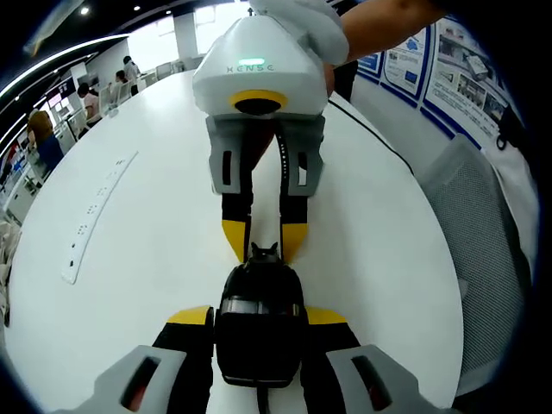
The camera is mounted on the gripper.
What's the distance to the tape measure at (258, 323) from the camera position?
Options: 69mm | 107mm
69mm
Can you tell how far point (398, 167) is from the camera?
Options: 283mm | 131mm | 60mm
283mm
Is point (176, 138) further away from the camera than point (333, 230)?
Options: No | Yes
Yes
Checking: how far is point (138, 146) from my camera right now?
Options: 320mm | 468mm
320mm
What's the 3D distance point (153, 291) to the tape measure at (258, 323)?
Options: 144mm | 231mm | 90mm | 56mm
144mm
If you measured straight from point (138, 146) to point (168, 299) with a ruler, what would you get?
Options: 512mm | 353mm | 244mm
353mm
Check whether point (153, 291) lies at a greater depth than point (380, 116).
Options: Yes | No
No
